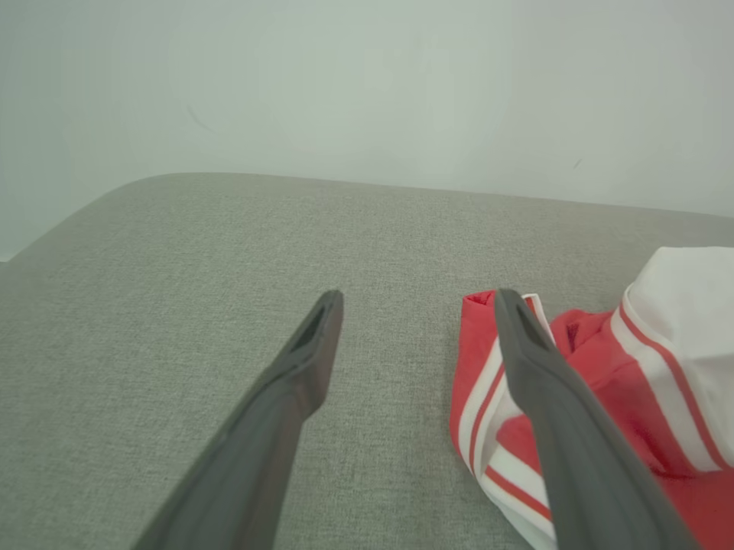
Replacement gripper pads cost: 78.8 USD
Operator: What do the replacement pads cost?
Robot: The replacement gripper pads cost 78.8 USD.
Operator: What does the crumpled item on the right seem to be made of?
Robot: It seems to be made of soft fabric.
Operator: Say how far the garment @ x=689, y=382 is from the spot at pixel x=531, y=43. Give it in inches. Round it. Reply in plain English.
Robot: The vector from the garment @ x=689, y=382 to the spot at pixel x=531, y=43 has a length of 20 inches.
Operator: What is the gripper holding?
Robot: The gripper is holding nothing between its fingers.
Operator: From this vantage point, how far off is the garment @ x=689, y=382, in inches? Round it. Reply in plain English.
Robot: The garment @ x=689, y=382 is at a depth of 5 inches.
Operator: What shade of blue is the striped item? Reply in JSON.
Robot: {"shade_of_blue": null, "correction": "The striped item is red and white, not blue."}
